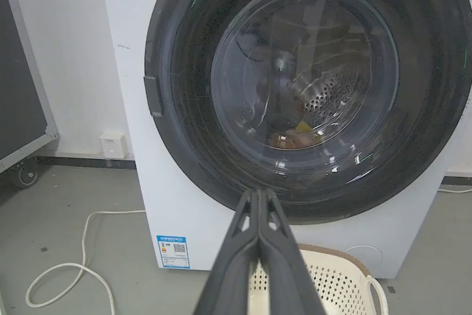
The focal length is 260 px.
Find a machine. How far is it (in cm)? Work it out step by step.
Pixel: (300, 95)
Endpoints: (131, 136), (460, 136)
Apparent size = 460 − 131 = 329 px
Actual size ≈ 60.1 cm
Distance from the camera = focal length × actual size ÷ apparent size = 260 × 60.1 ÷ 329 = 47.5 cm
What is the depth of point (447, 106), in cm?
39.4
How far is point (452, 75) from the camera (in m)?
0.373
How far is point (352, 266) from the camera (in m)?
0.558
